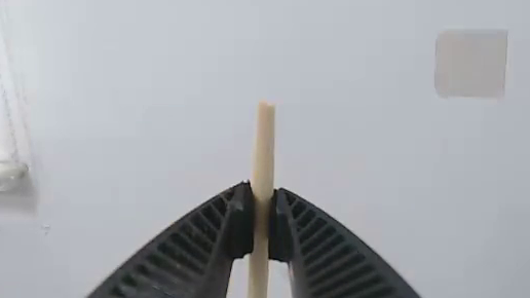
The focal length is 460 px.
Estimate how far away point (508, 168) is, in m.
0.423
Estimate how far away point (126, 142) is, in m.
0.551
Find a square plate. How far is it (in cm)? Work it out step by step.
Location: (471, 65)
Edges: (471, 29), (471, 97)
Size in the image = 97 - 29 = 68 px
True size ≈ 6.0 cm
Distance = focal length × true size / size in the image = 460 × 6.0 / 68 = 40.6 cm
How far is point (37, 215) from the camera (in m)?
0.622
